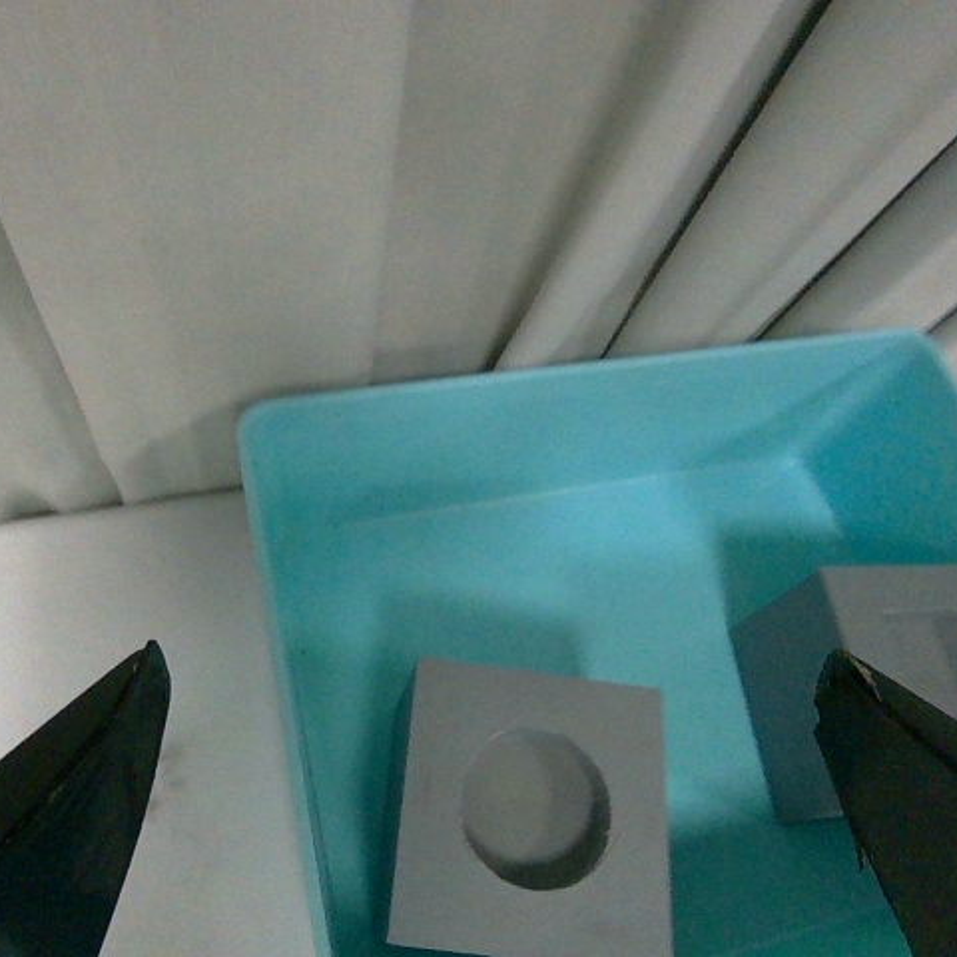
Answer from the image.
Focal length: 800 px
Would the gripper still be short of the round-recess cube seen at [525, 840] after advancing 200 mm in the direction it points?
no
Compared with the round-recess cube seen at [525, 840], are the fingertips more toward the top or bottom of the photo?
top
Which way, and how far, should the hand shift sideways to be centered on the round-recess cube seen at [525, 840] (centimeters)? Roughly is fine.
right by 3 cm
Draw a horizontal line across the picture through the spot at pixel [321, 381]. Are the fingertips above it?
no
